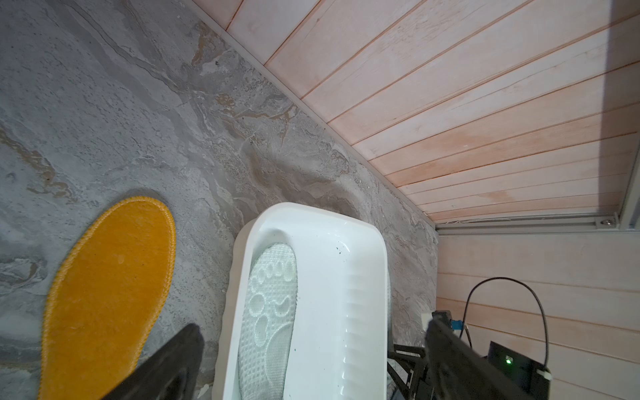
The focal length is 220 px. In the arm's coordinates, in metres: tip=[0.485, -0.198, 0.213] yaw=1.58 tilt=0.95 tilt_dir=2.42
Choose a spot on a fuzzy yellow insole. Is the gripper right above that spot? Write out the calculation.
Fuzzy yellow insole: at (110, 289)
Spot straight below the gripper: (187, 284)
Error right in the picture: about -0.061 m
Error up in the picture: about 0.003 m
Picture right, in the arm's axes = (cos(yaw), sin(yaw)) = (cos(1.58), sin(1.58)) = (-0.009, 1.000)
Picture up, in the arm's axes = (-sin(yaw), cos(yaw)) = (-1.000, -0.009)
Move = error right * picture right + error up * picture up = -0.061 * (-0.009, 1.000) + 0.003 * (-1.000, -0.009) = (-0.002, -0.061) m
New position = tip + move = (0.485, -0.198) + (-0.002, -0.061) = (0.483, -0.259) m
Length of the move = sqrt((-0.002)^2 + (-0.061)^2) = 0.061 m
Lined up (within 0.02 m)? 0.061 >= 0.02, so no
